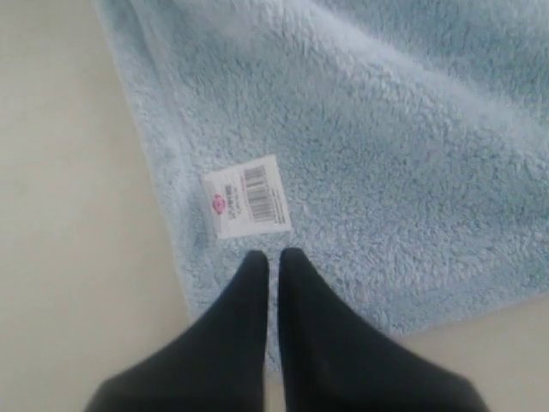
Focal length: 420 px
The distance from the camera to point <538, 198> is 166 millimetres.
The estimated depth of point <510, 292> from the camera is 171 millimetres.
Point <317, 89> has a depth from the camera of 183 millimetres.
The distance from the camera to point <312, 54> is 180 millimetres.
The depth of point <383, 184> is 182 millimetres.
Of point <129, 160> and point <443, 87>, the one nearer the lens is point <443, 87>.
